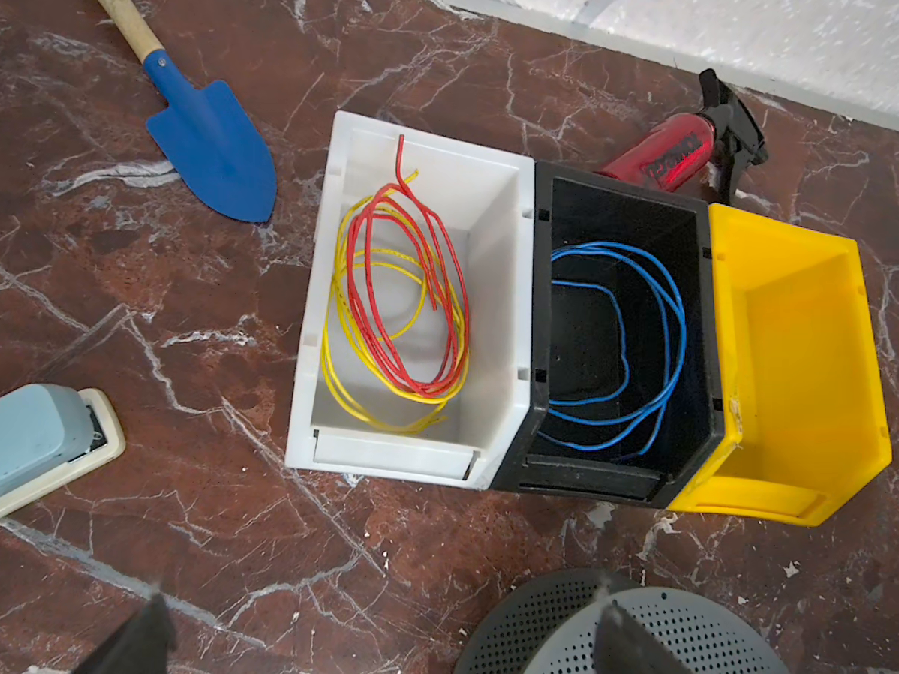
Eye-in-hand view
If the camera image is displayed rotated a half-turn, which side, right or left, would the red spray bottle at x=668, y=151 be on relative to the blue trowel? Left.
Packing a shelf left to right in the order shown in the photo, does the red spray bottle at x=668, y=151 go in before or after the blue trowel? After.
